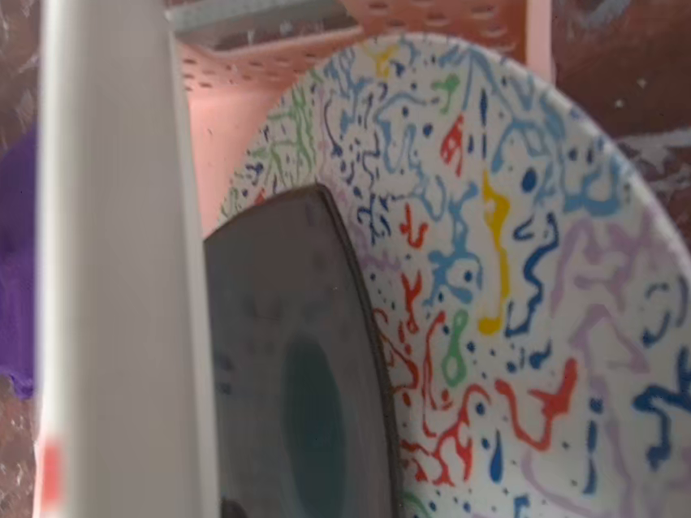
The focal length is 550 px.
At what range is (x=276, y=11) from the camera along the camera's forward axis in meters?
0.21

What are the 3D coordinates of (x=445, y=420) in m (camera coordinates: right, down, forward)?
(0.026, 0.044, 0.181)

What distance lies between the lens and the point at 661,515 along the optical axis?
0.14 metres

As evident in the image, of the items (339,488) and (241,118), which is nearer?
(339,488)

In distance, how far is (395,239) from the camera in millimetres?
201

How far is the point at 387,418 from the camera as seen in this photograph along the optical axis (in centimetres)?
17.0

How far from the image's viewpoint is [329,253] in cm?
18.6

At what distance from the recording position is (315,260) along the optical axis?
0.625 ft

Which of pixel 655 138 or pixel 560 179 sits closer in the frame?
pixel 560 179

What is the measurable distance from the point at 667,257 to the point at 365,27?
127 mm

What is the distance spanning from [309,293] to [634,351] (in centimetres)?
8.9

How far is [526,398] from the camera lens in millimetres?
161

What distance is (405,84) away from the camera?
19.3cm

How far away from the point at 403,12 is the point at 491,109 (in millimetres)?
61

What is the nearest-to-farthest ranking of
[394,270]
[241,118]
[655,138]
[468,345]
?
[468,345]
[394,270]
[655,138]
[241,118]

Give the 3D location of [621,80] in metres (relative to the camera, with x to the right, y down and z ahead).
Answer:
(0.097, -0.063, 0.237)

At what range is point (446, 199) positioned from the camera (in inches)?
7.18

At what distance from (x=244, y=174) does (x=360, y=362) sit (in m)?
0.14

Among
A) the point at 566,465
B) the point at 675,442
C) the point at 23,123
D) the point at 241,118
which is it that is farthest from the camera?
the point at 23,123

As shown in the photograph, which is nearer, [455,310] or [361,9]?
[455,310]

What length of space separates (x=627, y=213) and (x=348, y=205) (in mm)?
103

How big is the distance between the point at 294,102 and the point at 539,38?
0.11 metres

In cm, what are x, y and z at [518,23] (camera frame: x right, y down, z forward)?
(5.4, -7.3, 19.9)
